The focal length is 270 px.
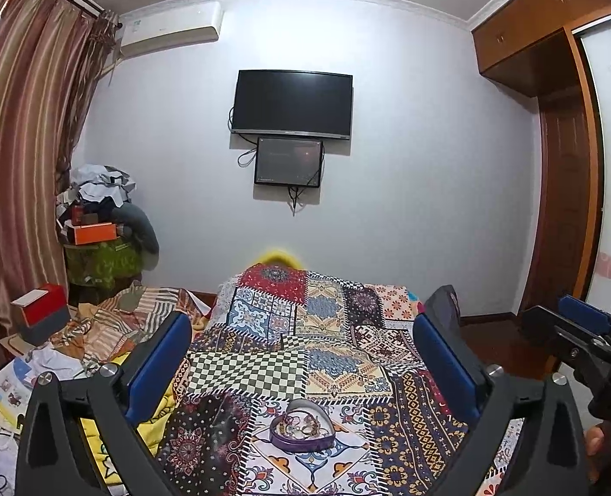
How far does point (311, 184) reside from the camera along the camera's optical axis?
5.044ft

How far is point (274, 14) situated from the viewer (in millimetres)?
1328

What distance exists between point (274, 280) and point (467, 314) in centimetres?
175.5

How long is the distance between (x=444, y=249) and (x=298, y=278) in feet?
4.022

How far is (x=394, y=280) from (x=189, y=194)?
1492 mm

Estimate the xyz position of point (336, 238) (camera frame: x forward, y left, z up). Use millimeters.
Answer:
(1689, -200, 58)

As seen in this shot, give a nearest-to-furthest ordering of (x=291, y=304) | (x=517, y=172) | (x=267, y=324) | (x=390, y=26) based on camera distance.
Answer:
1. (x=267, y=324)
2. (x=291, y=304)
3. (x=390, y=26)
4. (x=517, y=172)

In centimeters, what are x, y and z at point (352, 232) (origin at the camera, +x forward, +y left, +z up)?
(167.9, -29.6, 9.9)

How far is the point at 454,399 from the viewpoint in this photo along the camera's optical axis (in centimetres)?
7.4

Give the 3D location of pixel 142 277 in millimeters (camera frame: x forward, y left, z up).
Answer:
(1724, 1216, -234)

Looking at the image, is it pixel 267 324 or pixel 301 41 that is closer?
pixel 267 324

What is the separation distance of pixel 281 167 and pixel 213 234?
2.035 feet

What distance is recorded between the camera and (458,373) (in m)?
0.075

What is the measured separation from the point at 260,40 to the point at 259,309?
5.577 feet

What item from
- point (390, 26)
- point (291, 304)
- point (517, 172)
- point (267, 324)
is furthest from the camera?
point (517, 172)

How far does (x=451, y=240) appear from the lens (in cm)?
169.5

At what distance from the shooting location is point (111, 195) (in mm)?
1279

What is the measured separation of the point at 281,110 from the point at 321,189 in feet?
1.791

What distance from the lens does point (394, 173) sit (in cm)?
159.3

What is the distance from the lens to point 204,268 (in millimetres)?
1725

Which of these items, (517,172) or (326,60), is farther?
(517,172)

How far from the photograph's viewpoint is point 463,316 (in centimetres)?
185.7

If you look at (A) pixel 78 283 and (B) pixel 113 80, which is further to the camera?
(B) pixel 113 80
